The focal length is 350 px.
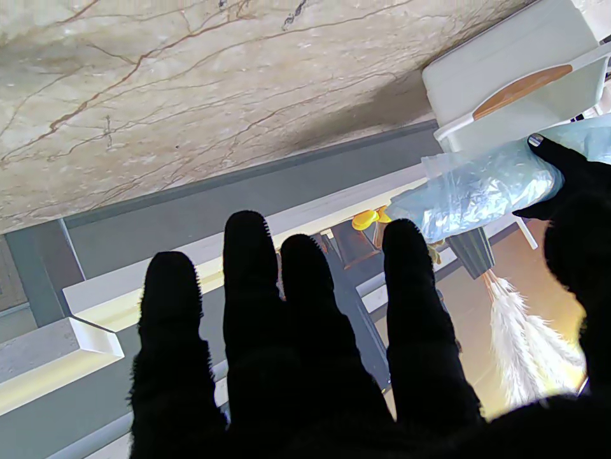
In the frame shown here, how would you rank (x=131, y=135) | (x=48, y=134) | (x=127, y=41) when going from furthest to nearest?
(x=131, y=135) > (x=48, y=134) > (x=127, y=41)

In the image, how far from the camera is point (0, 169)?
0.957ft

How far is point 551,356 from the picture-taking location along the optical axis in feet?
2.20

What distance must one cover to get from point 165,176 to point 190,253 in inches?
4.10

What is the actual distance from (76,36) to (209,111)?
0.465ft

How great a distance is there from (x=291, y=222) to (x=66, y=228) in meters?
0.28

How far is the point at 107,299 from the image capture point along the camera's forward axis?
429mm

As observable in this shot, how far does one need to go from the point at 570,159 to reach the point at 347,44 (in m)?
0.31

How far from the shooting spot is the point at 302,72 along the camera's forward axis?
1.079ft

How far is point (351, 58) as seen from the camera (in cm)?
33.7

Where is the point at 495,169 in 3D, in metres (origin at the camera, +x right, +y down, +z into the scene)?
(0.239, -0.075, 0.415)

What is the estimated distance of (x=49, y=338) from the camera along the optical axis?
40.1 cm

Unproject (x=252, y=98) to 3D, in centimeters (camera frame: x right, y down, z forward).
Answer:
(-5.0, -12.5, 33.9)

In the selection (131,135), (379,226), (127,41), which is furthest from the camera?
(379,226)

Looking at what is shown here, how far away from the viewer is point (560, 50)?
344 mm

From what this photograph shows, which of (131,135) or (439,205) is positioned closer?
(131,135)

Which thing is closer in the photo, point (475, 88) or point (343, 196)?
point (475, 88)

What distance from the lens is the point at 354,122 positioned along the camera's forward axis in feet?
1.80

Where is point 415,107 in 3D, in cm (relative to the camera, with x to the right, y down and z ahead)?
(19.4, -21.5, 59.5)

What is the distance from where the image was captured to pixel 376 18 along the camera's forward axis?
286 millimetres

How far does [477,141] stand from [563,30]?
0.486ft

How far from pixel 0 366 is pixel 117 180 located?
0.22m
